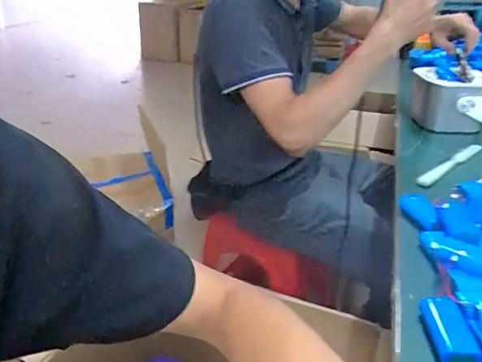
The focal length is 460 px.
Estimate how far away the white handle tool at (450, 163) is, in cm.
77.8
